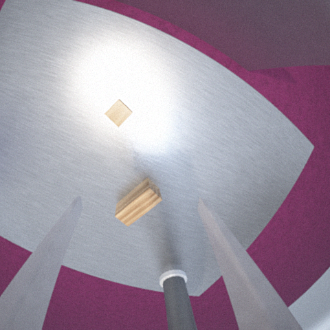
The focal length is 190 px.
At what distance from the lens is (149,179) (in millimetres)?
411

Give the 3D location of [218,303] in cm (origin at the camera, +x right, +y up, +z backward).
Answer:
(72.5, -173.8, -192.1)

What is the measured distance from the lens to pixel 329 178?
1466 millimetres

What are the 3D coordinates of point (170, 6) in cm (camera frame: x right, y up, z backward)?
(4.6, 72.4, -66.6)

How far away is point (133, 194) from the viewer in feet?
1.287

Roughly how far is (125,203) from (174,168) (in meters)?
0.130

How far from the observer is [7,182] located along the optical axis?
360 mm

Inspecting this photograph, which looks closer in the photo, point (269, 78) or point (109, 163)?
point (109, 163)

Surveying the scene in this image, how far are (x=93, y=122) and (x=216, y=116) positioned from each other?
25.3 cm

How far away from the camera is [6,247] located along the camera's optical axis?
1.197 m

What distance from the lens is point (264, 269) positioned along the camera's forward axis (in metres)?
1.781

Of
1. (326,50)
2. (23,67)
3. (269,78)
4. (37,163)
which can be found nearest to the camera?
(23,67)

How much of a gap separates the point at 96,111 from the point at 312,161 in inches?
68.50

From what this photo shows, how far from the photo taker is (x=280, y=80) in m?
1.047

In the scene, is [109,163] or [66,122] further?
[109,163]

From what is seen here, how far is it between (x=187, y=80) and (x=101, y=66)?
0.168m

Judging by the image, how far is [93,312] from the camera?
168.5 centimetres
